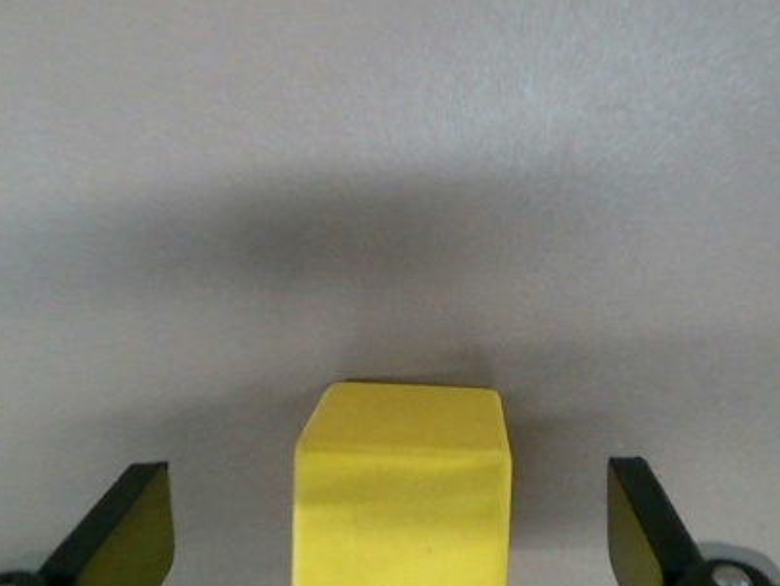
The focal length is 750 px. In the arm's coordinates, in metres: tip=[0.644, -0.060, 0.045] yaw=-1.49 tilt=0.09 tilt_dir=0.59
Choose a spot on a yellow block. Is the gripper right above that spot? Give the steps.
Yellow block: at (398, 515)
Where the gripper would land: (389, 473)
Error right in the picture ≈ 0.001 m
Error up in the picture ≈ -0.009 m
Picture right, in the arm's axes = (cos(yaw), sin(yaw)) = (cos(-1.49), sin(-1.49)) = (0.081, -0.997)
Picture up, in the arm's axes = (-sin(yaw), cos(yaw)) = (0.997, 0.081)
Move = error right · picture right + error up · picture up = 0.001 · (0.081, -0.997) + (-0.009) · (0.997, 0.081) = (-0.009, -0.002) m
Target = tip + move = (0.644, -0.060) + (-0.009, -0.002) = (0.635, -0.062) m
Distance to move = √((-0.009)² + (-0.002)²) = 0.009 m
Lined up (within 0.02 m)? 0.009 < 0.02, so yes
